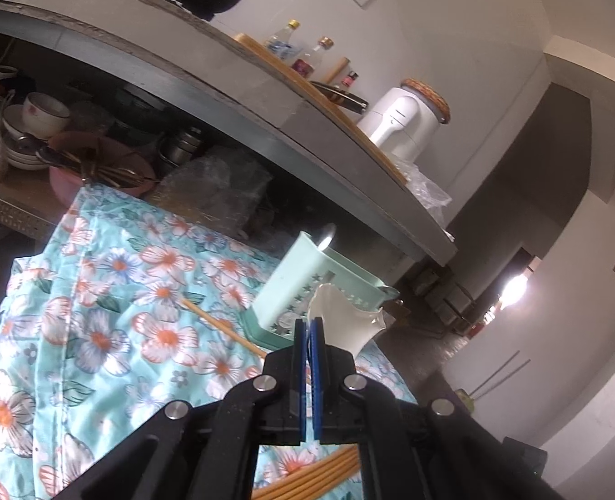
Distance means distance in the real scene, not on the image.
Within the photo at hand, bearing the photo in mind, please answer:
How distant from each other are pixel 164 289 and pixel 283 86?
29.2cm

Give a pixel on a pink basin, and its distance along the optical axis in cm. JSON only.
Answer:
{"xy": [94, 169], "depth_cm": 37.4}

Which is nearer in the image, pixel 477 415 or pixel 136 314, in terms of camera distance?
pixel 136 314

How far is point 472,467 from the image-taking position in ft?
0.135

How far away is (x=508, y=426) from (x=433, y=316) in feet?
7.751

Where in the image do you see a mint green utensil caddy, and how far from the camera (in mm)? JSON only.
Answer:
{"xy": [285, 282], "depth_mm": 326}

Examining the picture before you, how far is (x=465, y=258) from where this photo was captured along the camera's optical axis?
13.444ft

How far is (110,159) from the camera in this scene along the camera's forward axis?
51.5 centimetres

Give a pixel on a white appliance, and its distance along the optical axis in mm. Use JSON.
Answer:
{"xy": [403, 123], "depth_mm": 739}

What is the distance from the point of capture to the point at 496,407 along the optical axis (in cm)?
175.3

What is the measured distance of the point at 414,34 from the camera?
2.632ft

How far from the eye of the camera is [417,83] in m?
0.749

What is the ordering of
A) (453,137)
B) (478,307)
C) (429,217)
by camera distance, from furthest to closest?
(478,307) > (453,137) > (429,217)

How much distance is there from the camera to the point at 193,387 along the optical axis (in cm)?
21.7

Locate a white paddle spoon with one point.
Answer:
(344, 319)

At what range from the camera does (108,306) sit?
212 millimetres

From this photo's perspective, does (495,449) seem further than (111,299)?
No

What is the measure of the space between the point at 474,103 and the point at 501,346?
2.019m

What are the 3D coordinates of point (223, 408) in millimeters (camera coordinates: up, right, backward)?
(-42, -22, -63)

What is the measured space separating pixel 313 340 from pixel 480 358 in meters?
2.701

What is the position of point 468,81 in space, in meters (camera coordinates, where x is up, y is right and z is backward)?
(0.824, 0.776, -1.004)
